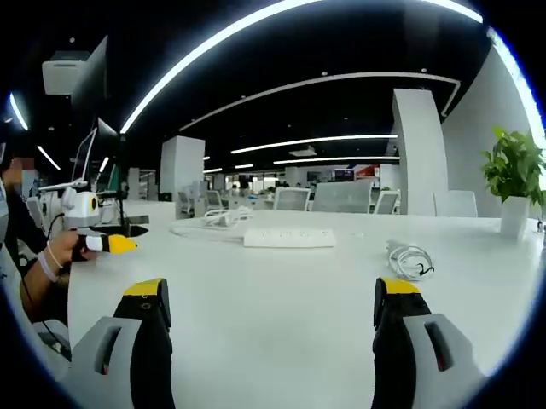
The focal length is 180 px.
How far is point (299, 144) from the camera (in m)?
4.51
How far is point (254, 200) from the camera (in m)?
3.07
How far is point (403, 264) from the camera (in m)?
0.24
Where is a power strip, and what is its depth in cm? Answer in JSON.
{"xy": [288, 237], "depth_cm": 39.1}
